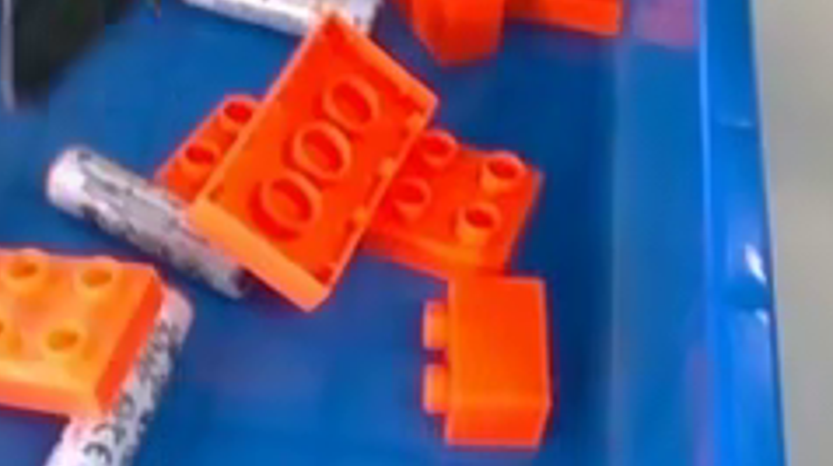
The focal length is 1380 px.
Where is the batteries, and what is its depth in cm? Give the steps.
Position in the image: (117, 204)
Edge pixels: (50, 165), (244, 271)
Size in pixels = √((244 - 50)² + (271 - 165)²) = 221 px
Physical size ≈ 4.5 cm
Depth = focal length × physical size / size in pixels = 1380 × 4.5 / 221 = 28.1 cm
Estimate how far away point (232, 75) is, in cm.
30.8
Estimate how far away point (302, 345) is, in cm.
26.9
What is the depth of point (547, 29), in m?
0.327
